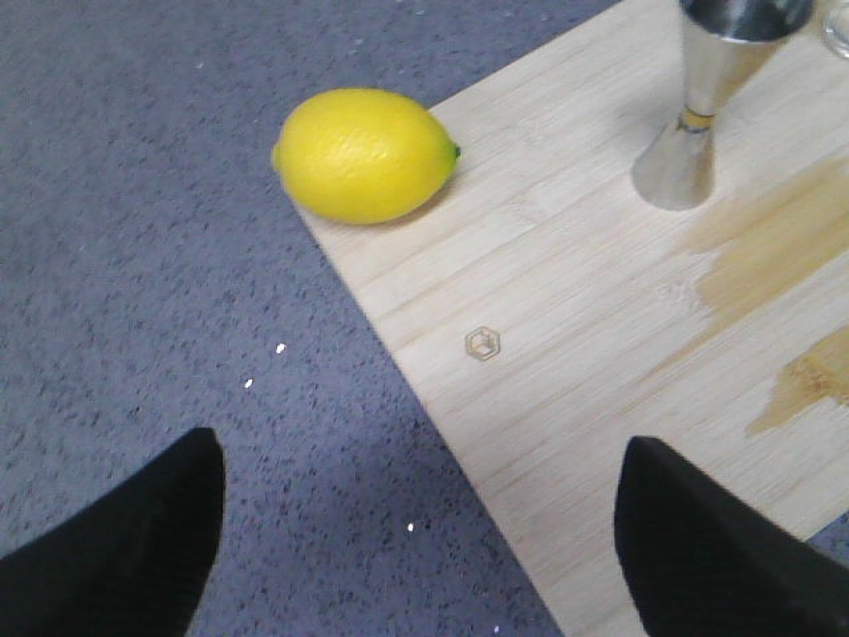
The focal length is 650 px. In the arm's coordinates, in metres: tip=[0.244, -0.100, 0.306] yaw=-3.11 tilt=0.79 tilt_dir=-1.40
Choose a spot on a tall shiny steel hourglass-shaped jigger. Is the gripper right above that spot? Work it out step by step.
Tall shiny steel hourglass-shaped jigger: at (732, 36)
Where the gripper would land: (469, 543)
Error right in the image ~ 0.101 m
Error up in the image ~ 0.166 m
Image right, in the arm's axes = (cos(yaw), sin(yaw)) = (cos(-3.11), sin(-3.11)) = (-1.000, -0.032)
Image up, in the arm's axes = (-sin(yaw), cos(yaw)) = (0.032, -1.000)
Move = error right * image right + error up * image up = 0.101 * (-1.000, -0.032) + 0.166 * (0.032, -1.000) = (-0.096, -0.169) m
New position = tip + move = (0.244, -0.100) + (-0.096, -0.169) = (0.148, -0.269) m
Length of the move = sqrt((-0.096)**2 + (-0.169)**2) = 0.194 m
Lined up (within 0.02 m)? 0.194 >= 0.02, so no
